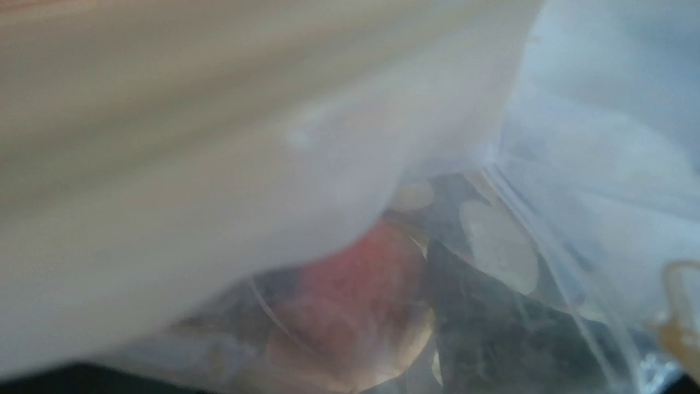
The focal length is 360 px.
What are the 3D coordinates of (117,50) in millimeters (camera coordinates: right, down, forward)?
(-69, -44, 103)

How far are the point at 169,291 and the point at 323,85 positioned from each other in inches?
4.07

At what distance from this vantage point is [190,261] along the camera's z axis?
5.00 inches

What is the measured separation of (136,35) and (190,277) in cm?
8.0

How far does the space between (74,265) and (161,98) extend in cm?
5.7

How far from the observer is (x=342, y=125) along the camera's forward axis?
166 millimetres

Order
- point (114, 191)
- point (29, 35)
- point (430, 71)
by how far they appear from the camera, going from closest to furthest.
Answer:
point (29, 35)
point (114, 191)
point (430, 71)

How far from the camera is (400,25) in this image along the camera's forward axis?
0.18 metres

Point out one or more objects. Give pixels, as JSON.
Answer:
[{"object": "peach", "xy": [361, 303]}]

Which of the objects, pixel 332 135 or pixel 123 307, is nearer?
pixel 123 307

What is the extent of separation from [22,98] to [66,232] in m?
0.04

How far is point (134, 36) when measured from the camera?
0.10 metres

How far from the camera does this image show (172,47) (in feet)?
0.37

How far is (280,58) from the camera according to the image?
14.0 centimetres

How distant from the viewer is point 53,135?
96mm

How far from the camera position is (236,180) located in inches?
5.37

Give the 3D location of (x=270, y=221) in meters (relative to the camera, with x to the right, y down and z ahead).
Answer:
(-0.033, 0.008, 0.137)

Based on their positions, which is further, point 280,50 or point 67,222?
point 280,50
